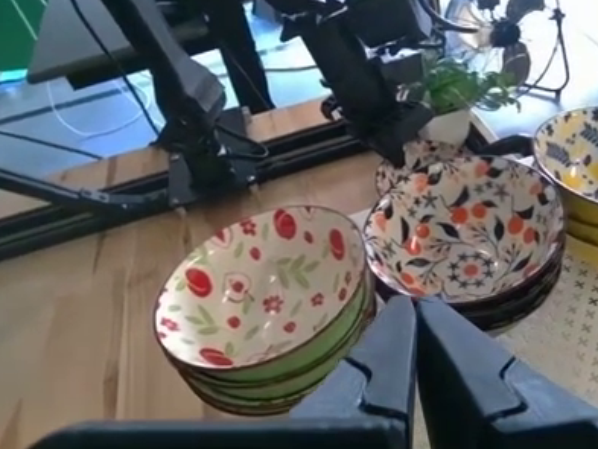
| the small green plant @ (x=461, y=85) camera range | 60.8 cm |
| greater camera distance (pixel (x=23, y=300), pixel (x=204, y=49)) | pixel (x=204, y=49) |
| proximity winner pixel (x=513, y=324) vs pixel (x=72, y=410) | pixel (x=513, y=324) |
